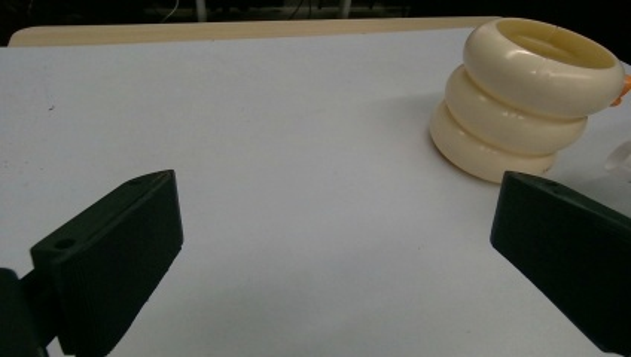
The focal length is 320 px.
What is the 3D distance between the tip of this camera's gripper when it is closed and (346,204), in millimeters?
119

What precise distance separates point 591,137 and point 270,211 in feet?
1.149

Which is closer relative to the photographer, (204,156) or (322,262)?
(322,262)

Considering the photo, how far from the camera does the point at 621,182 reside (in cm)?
29.2

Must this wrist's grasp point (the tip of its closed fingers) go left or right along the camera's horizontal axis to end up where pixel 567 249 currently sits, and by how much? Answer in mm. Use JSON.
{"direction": "right", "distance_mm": 47}

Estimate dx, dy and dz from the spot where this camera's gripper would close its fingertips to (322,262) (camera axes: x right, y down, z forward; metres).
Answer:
(-0.006, 0.048, 0.083)

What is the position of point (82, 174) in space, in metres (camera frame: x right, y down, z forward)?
(-0.156, -0.003, 0.214)

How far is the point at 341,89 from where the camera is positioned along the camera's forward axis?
13.05 inches

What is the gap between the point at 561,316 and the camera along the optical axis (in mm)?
193

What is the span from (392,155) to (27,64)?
0.333 metres

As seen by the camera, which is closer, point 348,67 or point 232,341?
point 232,341

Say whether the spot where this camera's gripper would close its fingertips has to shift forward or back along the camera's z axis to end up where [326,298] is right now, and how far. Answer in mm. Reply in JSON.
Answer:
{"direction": "forward", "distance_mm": 68}

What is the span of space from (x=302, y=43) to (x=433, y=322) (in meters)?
0.334

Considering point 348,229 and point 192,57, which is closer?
point 348,229

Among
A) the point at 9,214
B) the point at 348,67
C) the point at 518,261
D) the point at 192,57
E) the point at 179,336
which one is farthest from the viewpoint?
the point at 348,67

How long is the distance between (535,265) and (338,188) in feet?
0.533

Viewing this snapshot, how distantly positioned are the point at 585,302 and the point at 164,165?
0.234 m

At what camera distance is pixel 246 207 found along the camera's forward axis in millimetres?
215

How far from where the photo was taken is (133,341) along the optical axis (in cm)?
15.2

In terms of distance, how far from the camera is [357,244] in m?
0.207

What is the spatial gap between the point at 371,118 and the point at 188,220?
187 millimetres

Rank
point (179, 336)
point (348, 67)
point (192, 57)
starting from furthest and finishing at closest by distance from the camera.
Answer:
1. point (348, 67)
2. point (192, 57)
3. point (179, 336)

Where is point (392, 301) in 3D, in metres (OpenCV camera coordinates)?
(0.044, 0.070, 0.184)

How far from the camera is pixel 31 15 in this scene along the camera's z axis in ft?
4.338

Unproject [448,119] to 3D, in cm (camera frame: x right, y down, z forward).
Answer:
(10.7, -4.7, 25.9)

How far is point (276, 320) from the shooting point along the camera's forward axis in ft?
0.551

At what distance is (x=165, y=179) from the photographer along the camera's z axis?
0.082 metres
